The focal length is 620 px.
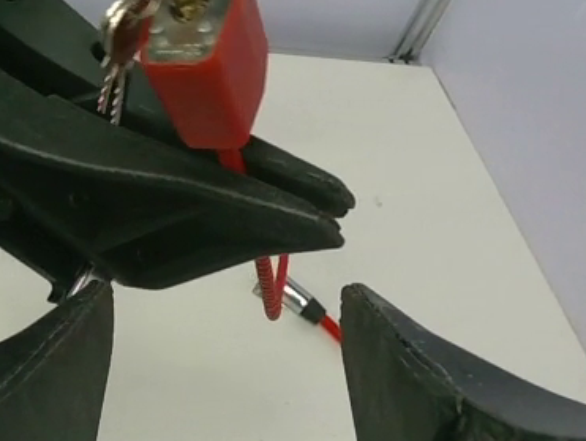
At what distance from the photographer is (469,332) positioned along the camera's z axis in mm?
733

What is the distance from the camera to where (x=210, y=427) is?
1.843 ft

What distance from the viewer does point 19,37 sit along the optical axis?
0.531 feet

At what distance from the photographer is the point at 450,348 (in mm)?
105

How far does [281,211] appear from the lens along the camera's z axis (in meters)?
0.159

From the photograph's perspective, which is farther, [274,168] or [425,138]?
[425,138]

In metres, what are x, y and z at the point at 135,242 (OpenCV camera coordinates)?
(-0.049, 0.007, 0.187)

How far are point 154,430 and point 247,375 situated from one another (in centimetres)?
10.8

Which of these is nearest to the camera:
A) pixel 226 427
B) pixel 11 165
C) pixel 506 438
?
pixel 506 438

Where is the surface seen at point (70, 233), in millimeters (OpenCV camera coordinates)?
(-67, 4, 181)

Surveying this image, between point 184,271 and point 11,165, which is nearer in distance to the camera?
point 11,165

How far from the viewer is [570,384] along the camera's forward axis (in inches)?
29.06

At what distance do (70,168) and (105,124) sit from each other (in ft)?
0.052

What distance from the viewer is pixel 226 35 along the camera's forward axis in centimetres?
12.1

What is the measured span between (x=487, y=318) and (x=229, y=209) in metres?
0.652

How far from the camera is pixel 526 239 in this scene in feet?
2.826

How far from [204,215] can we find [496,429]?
0.114 metres

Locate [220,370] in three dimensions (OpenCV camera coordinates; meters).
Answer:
(-0.071, 0.146, 0.599)

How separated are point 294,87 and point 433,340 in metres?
0.816

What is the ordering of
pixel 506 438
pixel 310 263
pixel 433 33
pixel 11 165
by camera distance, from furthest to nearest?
1. pixel 433 33
2. pixel 310 263
3. pixel 11 165
4. pixel 506 438

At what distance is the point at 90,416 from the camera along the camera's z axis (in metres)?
0.121

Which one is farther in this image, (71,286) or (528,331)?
(528,331)

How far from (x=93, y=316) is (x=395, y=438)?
0.063 meters
